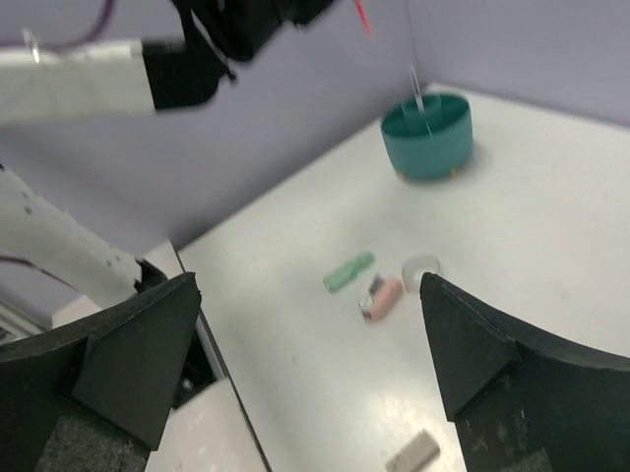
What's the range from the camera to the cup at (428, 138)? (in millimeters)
Around 593 mm.
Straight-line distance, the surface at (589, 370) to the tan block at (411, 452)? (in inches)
I get 14.9 in.
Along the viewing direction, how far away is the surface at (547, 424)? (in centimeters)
Around 6.5 cm.
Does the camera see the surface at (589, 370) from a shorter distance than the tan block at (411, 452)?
yes
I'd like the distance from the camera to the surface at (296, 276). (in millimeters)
The camera is 619 mm from the surface at (296, 276).
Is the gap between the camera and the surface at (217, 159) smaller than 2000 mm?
yes
